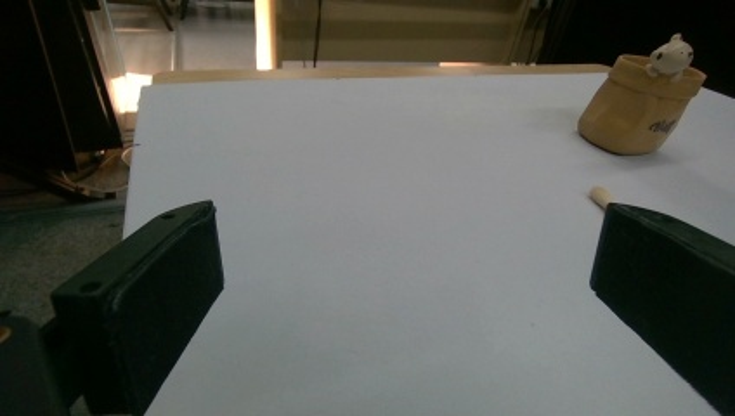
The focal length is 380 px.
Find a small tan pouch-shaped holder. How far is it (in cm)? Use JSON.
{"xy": [637, 108], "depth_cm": 33.6}
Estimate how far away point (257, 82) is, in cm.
40.1
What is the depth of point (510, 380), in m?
0.166
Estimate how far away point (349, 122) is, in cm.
35.2
